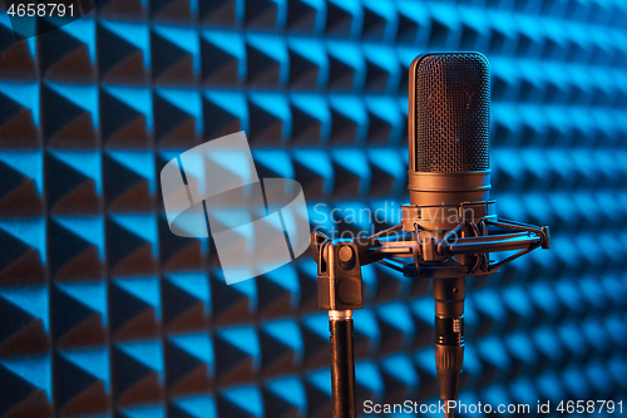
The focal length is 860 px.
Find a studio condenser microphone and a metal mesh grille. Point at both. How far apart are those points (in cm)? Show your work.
Studio condenser microphone: at (448, 181), depth ≈ 55.7 cm
Metal mesh grille: at (452, 113), depth ≈ 55.5 cm
Offset in the image plane ≈ 4.4 cm
Depth offset = 55.7 - 55.5 = 0.2 cm
Straight-line distance = sqrt(offset in the image plane^2 + depth offset^2) = sqrt(4.4^2 + 0.2^2) = 4.4 cm
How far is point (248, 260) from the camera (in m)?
0.74
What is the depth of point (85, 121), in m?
0.68
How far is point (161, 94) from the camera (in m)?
0.70
